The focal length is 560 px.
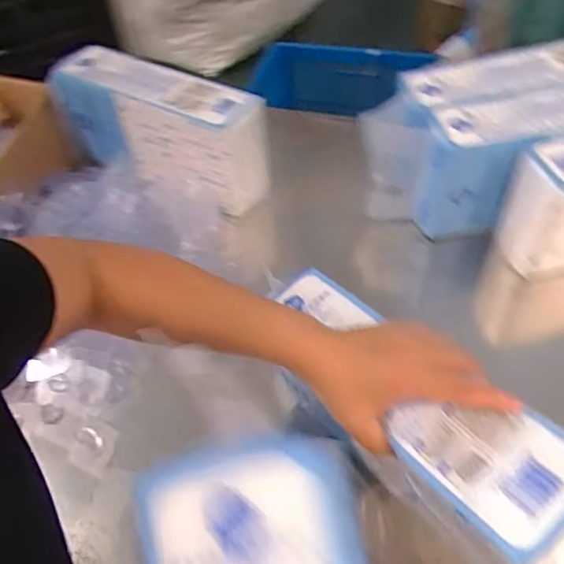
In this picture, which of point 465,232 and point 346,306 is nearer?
point 346,306

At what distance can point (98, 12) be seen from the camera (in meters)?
1.022

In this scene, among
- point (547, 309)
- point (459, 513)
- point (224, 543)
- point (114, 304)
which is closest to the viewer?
point (224, 543)

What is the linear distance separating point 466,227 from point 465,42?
1.027m

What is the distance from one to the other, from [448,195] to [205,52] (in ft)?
5.277

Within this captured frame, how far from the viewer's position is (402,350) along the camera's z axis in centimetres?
41.1

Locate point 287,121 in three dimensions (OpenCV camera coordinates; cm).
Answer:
(0.9, -26.9, 94.4)

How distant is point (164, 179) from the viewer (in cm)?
82.7

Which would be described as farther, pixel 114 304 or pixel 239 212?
pixel 239 212

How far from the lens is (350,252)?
2.865 feet

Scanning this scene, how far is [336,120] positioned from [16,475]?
723mm

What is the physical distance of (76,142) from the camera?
0.883 m

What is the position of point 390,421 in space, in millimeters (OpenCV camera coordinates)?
(80, 104, 418)

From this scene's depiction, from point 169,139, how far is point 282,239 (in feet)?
0.776

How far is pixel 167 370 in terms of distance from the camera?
0.673 meters

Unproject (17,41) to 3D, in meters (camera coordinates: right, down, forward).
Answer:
(-0.550, -0.501, 1.172)

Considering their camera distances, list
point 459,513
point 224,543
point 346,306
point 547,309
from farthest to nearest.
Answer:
1. point 547,309
2. point 346,306
3. point 459,513
4. point 224,543

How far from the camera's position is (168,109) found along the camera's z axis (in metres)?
0.733

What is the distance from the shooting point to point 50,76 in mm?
812

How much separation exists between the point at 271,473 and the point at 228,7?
2.015 m

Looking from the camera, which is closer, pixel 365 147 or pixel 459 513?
pixel 459 513

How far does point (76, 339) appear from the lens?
2.126ft

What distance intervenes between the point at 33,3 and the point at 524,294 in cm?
100.3
